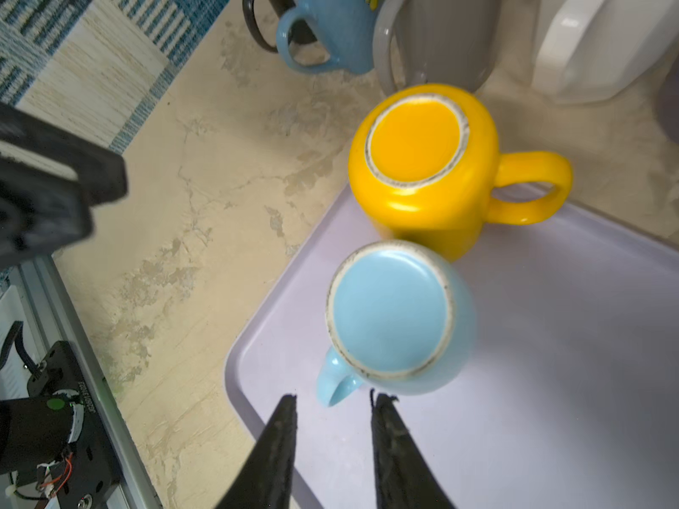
If the robot must leave behind whichever item appears nearer the bottom of the photo, which of the light blue mug at column 399, row 311 or the grey mug at column 445, row 30 does it take?
A. the light blue mug B. the grey mug
B. the grey mug

If you scatter-plot the objects' pixel coordinates on matplotlib's default y-up axes without inverting them, which of the light blue mug at column 399, row 311 or the yellow mug at column 428, row 166 is plotted higher?
A. the light blue mug B. the yellow mug
A. the light blue mug

After exchanging the positions of the grey mug at column 445, row 30 and the light blue mug at column 399, row 311, would the camera see the light blue mug at column 399, row 311 as the more distant of the two?
A. yes B. no
A. yes

